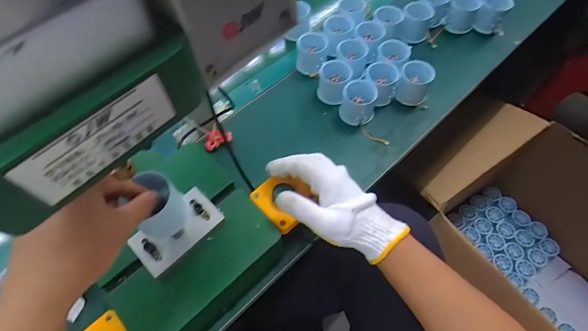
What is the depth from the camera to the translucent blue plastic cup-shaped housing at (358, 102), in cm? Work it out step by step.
Edge pixels: (357, 79), (357, 126)
True size parallel to the image plane ≈ 7.5 cm
Size in pixels = 126 - 79 = 47 px
Focal length ≈ 360 px
Depth = focal length * true size / size in pixels = 360 * 7.5 / 47 = 57.4 cm
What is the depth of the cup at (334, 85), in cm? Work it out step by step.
Edge pixels: (335, 59), (335, 105)
True size parallel to the image plane ≈ 7.6 cm
Size in pixels = 105 - 59 = 46 px
Depth = focal length * true size / size in pixels = 360 * 7.6 / 46 = 59.5 cm
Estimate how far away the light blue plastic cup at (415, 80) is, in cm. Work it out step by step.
Edge pixels: (421, 60), (409, 106)
True size parallel to the image plane ≈ 8.0 cm
Size in pixels = sqrt((421 - 409)^2 + (106 - 60)^2) = 48 px
Depth = focal length * true size / size in pixels = 360 * 8.0 / 48 = 60.0 cm
